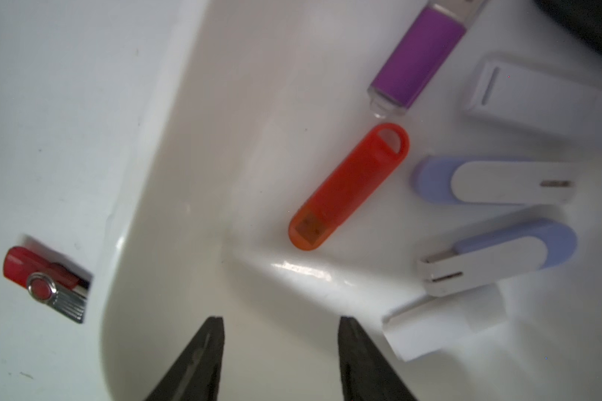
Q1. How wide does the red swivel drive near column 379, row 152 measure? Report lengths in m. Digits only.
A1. 0.018

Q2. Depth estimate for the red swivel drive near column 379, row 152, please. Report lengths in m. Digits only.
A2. 0.104

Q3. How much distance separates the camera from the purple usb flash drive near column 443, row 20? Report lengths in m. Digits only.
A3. 0.091

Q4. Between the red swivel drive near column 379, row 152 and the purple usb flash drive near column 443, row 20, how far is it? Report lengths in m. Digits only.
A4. 0.048

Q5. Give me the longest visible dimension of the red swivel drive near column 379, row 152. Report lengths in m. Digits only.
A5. 0.066

